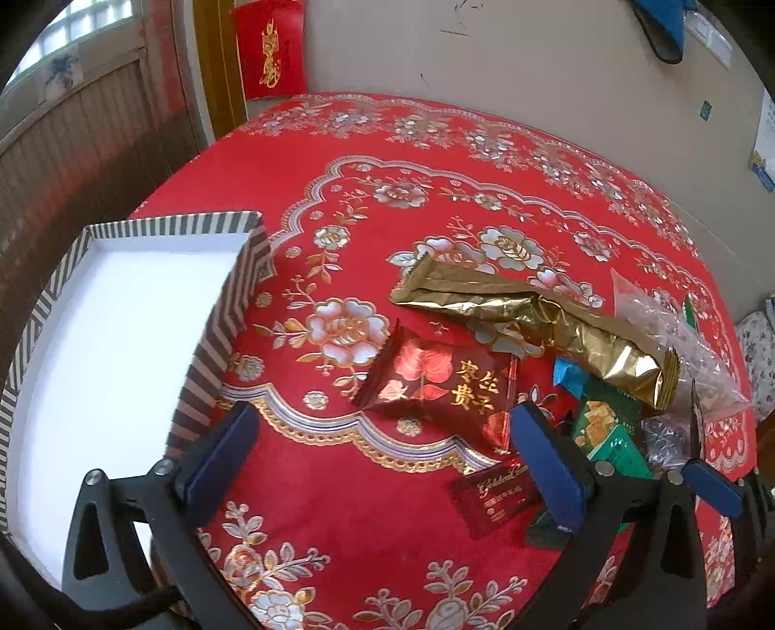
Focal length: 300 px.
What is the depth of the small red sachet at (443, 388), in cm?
14.8
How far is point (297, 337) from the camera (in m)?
0.167
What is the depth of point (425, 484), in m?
0.128
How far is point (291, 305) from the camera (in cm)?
17.9
